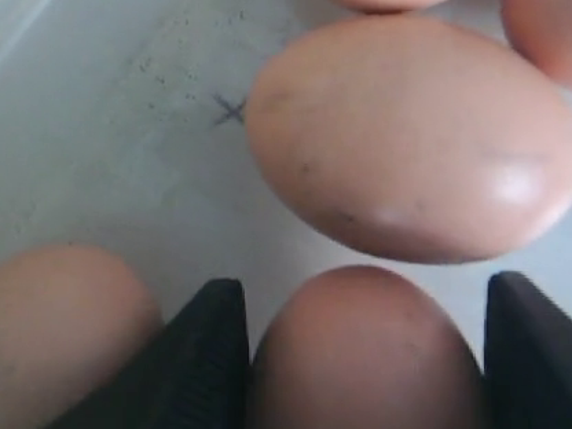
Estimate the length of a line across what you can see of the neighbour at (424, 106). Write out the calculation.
Real span ~ 4.0 cm
Edges: (377, 255), (450, 26)
Apparent span = sqrt((450 - 377)**2 + (255 - 26)**2) = 240 px
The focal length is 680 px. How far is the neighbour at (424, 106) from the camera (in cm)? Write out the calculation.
Distance = focal length * real span / apparent span = 680 * 4.0 / 240 = 11.3 cm
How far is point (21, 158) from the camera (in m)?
0.138
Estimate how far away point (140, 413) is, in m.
0.077
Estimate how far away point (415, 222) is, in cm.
10.8
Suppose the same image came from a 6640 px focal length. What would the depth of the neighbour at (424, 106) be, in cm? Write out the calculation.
Distance = focal length * real span / apparent span = 6640 * 4.0 / 240 = 110.7 cm
